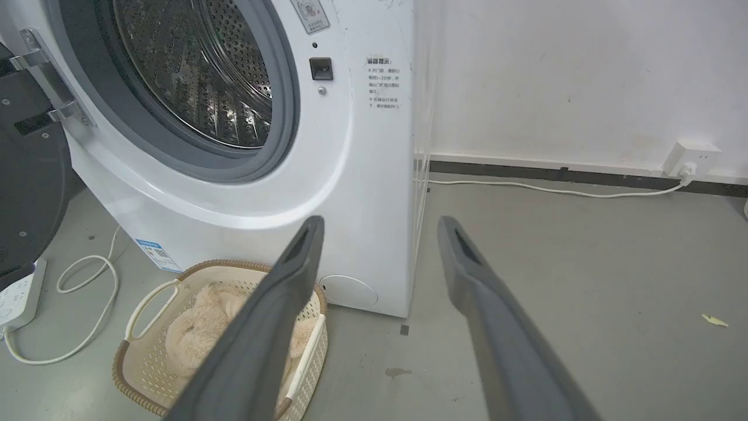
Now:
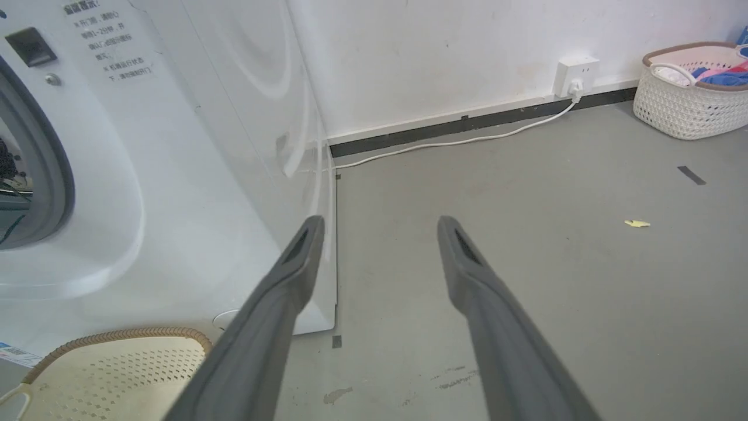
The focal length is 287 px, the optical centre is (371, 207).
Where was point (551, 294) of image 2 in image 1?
[609, 357]
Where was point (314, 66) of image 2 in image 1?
[440, 91]
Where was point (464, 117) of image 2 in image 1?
[563, 168]
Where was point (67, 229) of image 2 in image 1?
[262, 181]
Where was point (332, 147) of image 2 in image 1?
[431, 162]
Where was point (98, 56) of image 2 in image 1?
[371, 90]
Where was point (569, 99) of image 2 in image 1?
[677, 180]
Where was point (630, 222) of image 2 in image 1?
[707, 317]
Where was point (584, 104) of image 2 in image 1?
[692, 188]
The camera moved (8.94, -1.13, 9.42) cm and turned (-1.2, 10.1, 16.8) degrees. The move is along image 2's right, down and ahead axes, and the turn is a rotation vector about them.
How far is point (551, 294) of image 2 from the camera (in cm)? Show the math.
Match in image 1: (609, 357)
Lens distortion: too large to triangulate
Depth ≈ 48.2 cm
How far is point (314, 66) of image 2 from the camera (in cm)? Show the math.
Match in image 1: (440, 91)
Lens distortion: small
Corrected for the turn = (440, 91) rotated by (1.2, -10.1, -16.8) degrees = (353, 78)
Parallax in x = 353 − 314 = 39 px
Pixels from centre = 353 − 371 = -18 px
Depth = (focal length × move right − pixels from centre × move ahead) ÷ parallax = (287 × 8.94 − (-18) × 9.42) ÷ 39 = (2565.78 − (-169.56)) ÷ 39 = 2735.34 ÷ 39 = 70.1 cm
